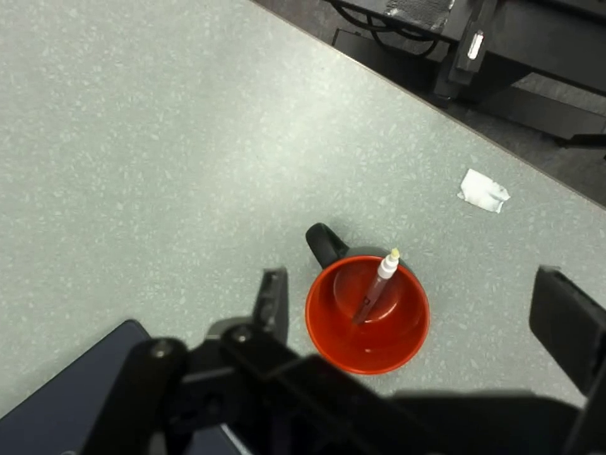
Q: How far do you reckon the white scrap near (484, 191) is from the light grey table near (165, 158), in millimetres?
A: In the real scene, the white scrap near (484, 191) and the light grey table near (165, 158) are separated by 286 millimetres, point to point.
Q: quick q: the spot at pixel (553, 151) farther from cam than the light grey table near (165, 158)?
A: Yes
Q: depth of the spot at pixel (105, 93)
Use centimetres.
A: Seen from the camera, the spot at pixel (105, 93) lies at a depth of 43.6 centimetres.
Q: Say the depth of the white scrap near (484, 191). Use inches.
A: From the viewpoint of this photo, the white scrap near (484, 191) is 15.1 inches away.
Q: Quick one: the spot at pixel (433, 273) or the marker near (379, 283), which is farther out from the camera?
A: Of the marker near (379, 283) and the spot at pixel (433, 273), the more distant from the viewpoint is the spot at pixel (433, 273).
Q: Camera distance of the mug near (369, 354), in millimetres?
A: Measured from the camera, the mug near (369, 354) is 363 millimetres away.
